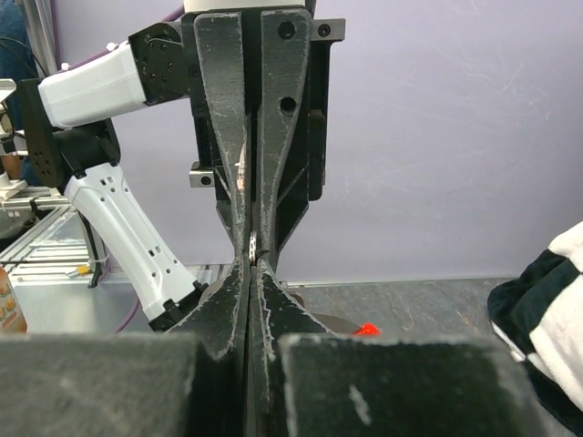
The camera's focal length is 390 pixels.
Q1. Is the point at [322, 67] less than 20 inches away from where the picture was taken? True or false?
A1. true

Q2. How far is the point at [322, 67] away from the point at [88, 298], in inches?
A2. Roughly 26.9 inches in a straight line.

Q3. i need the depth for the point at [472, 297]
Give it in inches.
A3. It's about 27.8 inches away.

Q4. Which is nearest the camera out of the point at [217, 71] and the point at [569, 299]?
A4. Looks like the point at [217, 71].

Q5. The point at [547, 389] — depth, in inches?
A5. 20.2 inches or so.

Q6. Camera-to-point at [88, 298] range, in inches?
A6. Looks like 28.0 inches.

